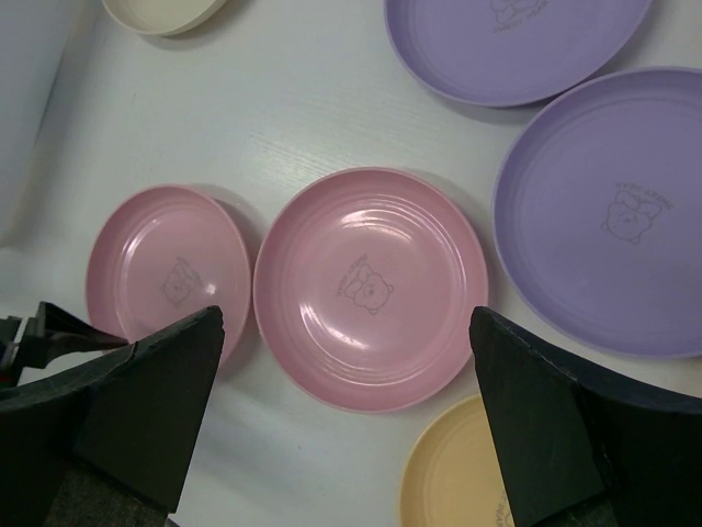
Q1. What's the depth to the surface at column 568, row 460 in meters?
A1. 0.079 m

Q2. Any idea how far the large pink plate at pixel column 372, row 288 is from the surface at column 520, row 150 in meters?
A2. 0.160 m

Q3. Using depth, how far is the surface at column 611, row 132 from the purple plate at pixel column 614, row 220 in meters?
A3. 0.065 m

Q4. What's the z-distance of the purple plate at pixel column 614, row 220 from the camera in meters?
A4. 0.314 m

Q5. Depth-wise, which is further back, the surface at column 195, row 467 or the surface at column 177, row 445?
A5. the surface at column 195, row 467

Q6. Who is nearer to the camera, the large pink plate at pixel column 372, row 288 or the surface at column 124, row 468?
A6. the surface at column 124, row 468

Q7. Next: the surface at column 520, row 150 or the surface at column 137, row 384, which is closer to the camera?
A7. the surface at column 137, row 384

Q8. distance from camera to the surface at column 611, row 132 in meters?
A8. 0.316 m

